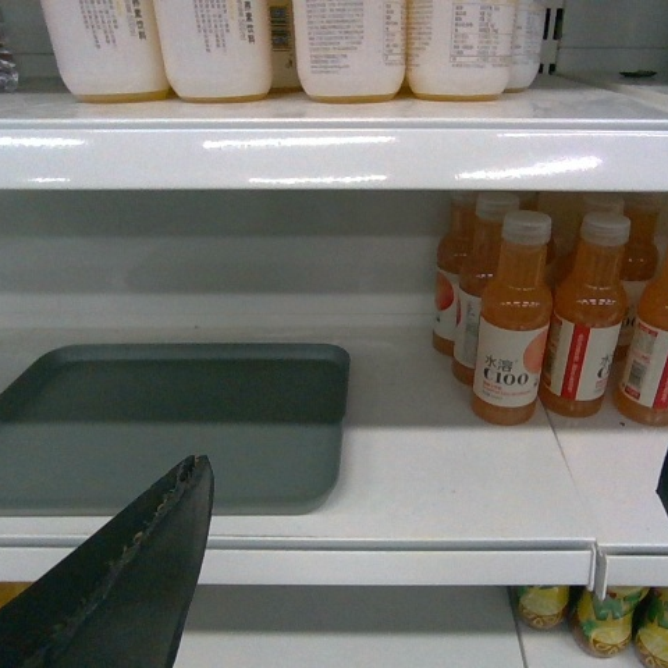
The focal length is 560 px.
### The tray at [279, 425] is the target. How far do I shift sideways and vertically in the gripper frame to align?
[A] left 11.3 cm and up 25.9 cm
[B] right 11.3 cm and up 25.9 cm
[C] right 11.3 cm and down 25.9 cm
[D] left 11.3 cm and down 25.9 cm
D

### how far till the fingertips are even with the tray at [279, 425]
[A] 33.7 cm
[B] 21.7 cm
A

